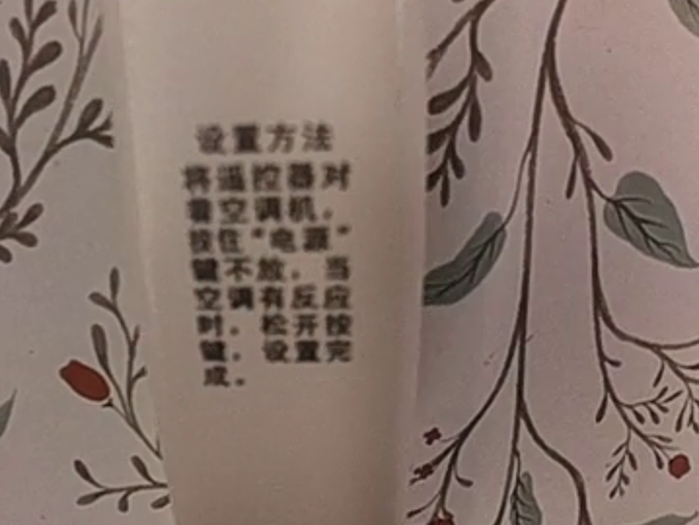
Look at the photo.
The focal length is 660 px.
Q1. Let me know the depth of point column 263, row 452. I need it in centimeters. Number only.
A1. 7.0

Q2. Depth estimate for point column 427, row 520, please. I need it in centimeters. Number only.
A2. 14.8

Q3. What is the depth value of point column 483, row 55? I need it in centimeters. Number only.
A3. 11.2

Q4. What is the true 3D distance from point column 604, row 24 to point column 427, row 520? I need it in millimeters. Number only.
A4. 114

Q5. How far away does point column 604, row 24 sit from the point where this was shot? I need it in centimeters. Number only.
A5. 11.4

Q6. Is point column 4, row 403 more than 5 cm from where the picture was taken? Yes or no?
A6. yes

